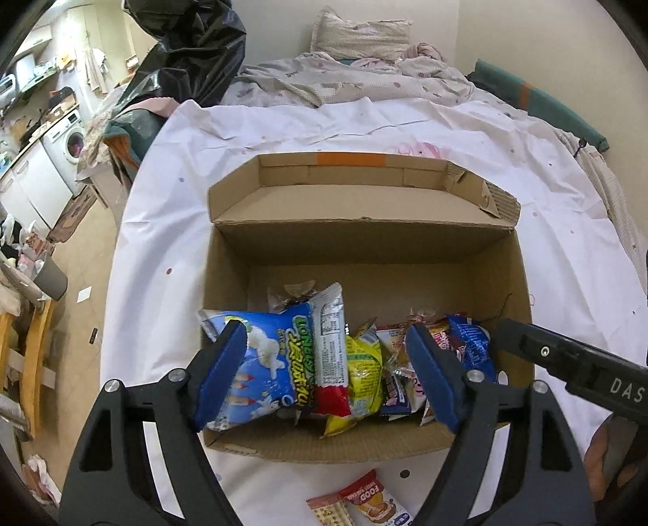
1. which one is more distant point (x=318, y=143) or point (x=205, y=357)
point (x=318, y=143)
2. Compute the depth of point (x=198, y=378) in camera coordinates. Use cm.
roughly 7.1 centimeters
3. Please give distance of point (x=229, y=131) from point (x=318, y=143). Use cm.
roughly 20.9 centimeters
